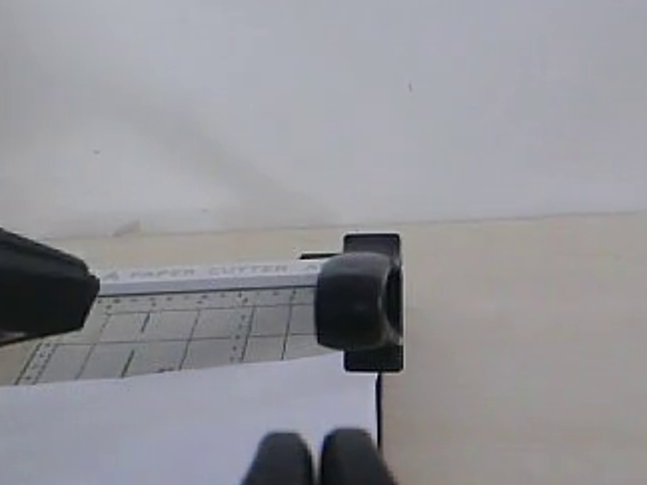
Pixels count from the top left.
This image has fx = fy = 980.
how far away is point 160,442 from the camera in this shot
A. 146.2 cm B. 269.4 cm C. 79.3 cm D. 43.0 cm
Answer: D. 43.0 cm
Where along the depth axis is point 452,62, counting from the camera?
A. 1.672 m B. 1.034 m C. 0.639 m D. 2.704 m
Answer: C. 0.639 m
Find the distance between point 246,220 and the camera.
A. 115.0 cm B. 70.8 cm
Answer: B. 70.8 cm
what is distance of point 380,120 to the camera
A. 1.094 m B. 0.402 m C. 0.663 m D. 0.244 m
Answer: C. 0.663 m
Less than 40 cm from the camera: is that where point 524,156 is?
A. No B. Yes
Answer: A. No
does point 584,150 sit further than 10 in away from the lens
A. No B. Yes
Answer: B. Yes
